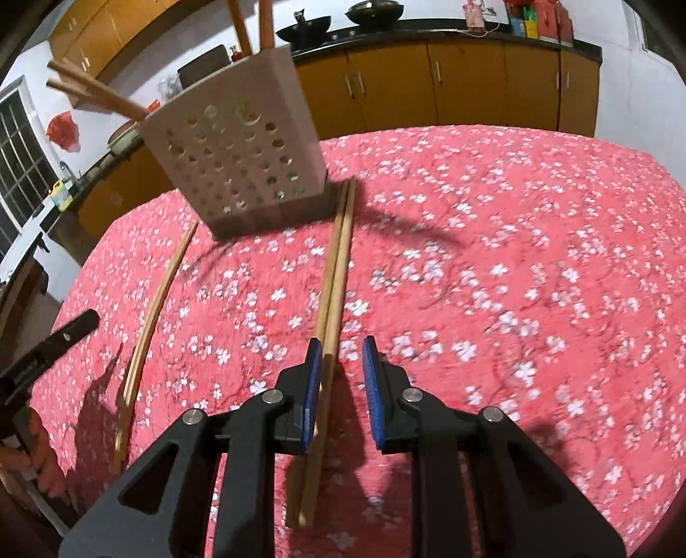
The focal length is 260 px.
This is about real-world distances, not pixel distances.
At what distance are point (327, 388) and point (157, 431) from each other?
0.133 meters

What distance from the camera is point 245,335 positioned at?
164 mm

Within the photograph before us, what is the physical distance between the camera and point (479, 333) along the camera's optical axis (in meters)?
0.127

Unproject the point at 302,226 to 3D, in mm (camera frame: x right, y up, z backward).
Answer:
(-34, 45, -222)

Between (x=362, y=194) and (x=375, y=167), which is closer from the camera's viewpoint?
(x=362, y=194)

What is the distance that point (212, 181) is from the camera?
19.3cm

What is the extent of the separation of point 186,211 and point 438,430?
38.2 centimetres

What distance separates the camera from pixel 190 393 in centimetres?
14.6

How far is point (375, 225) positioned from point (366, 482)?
0.172 meters

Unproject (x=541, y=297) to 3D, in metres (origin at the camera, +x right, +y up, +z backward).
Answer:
(0.120, -0.011, -0.126)

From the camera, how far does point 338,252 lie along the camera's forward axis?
185 millimetres

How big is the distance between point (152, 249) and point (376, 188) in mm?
294

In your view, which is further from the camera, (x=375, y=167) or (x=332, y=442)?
(x=375, y=167)

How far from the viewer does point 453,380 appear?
0.382 feet

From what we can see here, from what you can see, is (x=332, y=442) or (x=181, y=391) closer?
(x=332, y=442)

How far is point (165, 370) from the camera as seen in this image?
16.2 centimetres

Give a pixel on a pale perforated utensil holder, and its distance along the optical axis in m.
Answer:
[240, 159], 0.179 m

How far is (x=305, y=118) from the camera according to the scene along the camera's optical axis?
17.6 cm
